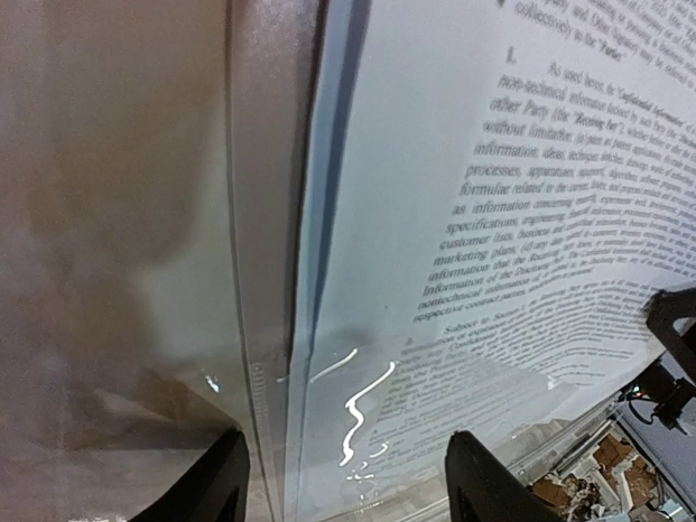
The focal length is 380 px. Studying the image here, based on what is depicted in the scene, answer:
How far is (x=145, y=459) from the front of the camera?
8.3 cm

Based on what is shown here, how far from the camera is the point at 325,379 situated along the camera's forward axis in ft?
0.294

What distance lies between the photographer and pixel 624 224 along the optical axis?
0.366 feet

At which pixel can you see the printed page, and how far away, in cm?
(528, 193), 7.9 cm

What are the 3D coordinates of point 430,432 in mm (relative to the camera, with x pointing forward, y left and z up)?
(145, -34, -71)

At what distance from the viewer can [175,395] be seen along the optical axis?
0.240 ft

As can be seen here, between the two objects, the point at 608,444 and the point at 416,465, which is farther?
the point at 608,444

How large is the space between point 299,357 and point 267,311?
17mm

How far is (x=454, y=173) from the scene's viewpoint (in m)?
0.067

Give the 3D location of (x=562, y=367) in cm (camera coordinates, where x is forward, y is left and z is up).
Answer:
(17.3, -11.2, -5.6)

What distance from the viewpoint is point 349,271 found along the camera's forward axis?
0.234ft

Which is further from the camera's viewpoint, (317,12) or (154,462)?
(154,462)

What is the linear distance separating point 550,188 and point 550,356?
103 millimetres

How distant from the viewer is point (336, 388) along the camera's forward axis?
9.4cm

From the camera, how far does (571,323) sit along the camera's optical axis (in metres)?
0.138

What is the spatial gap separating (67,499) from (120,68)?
0.404 ft

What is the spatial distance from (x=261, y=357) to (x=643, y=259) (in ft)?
0.533

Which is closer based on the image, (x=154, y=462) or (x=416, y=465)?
(x=154, y=462)
